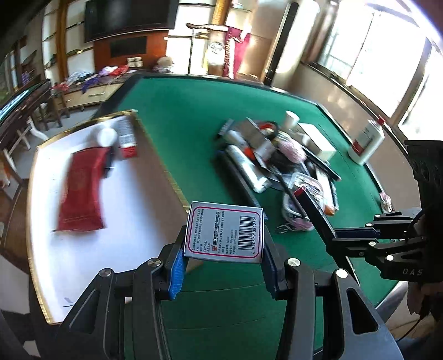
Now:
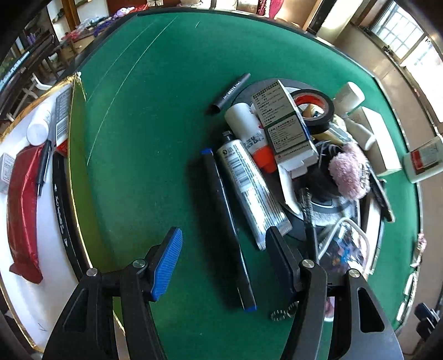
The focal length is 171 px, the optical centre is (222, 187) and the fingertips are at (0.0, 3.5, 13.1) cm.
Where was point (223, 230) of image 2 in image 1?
[236, 184]
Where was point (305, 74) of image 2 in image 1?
[264, 113]
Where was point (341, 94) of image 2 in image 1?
[284, 119]
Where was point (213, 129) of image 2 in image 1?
[220, 145]
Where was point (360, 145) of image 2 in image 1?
[298, 142]
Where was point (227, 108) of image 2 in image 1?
[224, 133]
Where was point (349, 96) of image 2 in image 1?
[288, 119]
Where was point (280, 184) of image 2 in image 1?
[258, 162]
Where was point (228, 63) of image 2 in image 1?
[215, 113]
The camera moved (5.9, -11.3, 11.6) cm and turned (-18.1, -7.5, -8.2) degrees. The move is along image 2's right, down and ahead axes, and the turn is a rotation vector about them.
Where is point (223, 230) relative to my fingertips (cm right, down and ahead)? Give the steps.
Same point in image 1: (236, 184)
Lens distortion: small
Corrected for the turn = (236, 184) rotated by (18.1, 7.5, 8.2) degrees = (265, 131)
Parallax in y = 131 - 230 = -99 px
Pixels from centre = 131 - 187 = -56 px
Depth = (focal length * move down - pixels from centre * move ahead) / parallax = (171 * (-11.3) - (-56) * 11.6) / (-99) = (-1932.3 - (-649.6)) / (-99) = -1282.7 / (-99) = 13.0 cm
Right of the camera ~ 0.1 cm
Down from the camera ~ 3.4 cm
Offset = (right, down, depth) - fingertips = (0.1, 3.4, 13.0) - (0.0, 3.5, 13.1) = (0.1, -0.1, -0.1) cm
Is that point where the fingertips would close? yes
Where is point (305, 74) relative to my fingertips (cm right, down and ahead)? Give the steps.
Same point in image 1: (264, 113)
Lens distortion: too large to triangulate
Depth ~ 19.9 cm
Right of the camera ~ 12.9 cm
Down from the camera ~ -17.6 cm
Offset = (right, down, depth) - fingertips = (12.9, -17.6, 19.9) - (0.0, 3.5, 13.1) = (12.9, -21.1, 6.8) cm
Is that point where the fingertips would close? no
